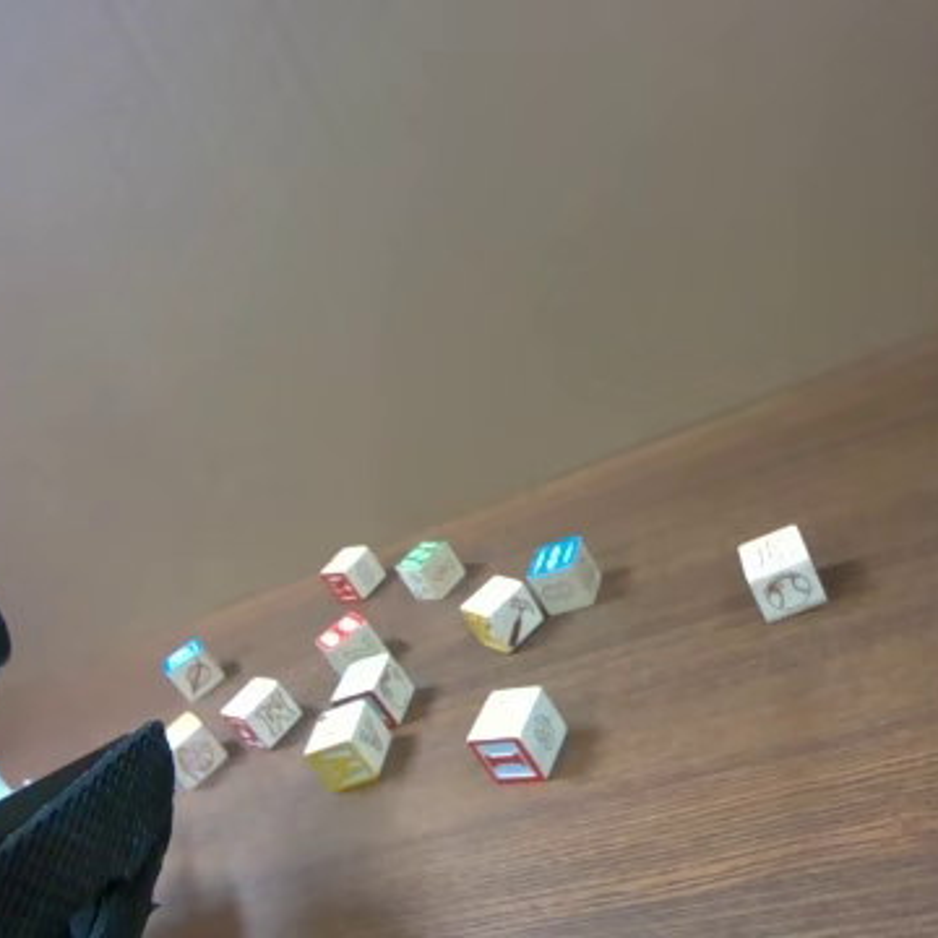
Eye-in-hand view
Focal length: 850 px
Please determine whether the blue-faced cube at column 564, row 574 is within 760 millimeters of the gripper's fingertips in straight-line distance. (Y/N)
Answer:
Y.
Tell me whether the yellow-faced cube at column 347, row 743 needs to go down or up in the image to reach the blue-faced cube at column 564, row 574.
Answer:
up
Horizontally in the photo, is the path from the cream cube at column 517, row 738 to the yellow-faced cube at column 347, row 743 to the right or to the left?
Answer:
left
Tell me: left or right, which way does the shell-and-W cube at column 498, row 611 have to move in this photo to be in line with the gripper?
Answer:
right
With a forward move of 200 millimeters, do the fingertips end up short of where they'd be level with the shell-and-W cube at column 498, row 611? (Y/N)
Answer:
Y.
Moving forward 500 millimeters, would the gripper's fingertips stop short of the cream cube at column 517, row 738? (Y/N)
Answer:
N.
